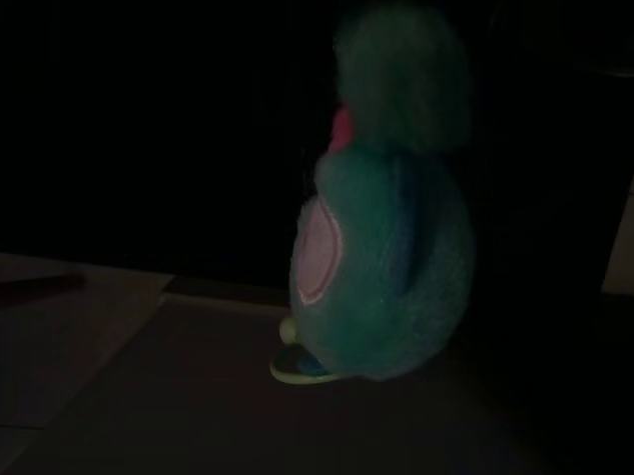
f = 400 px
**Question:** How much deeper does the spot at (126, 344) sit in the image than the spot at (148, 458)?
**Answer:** It's 15.1cm deeper.

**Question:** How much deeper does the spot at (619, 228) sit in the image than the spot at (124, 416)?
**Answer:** It's 42.7cm deeper.

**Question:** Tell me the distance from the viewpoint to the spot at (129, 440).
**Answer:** I'd say 27.8cm.

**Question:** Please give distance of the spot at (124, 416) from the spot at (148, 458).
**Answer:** Just about 5.4cm.

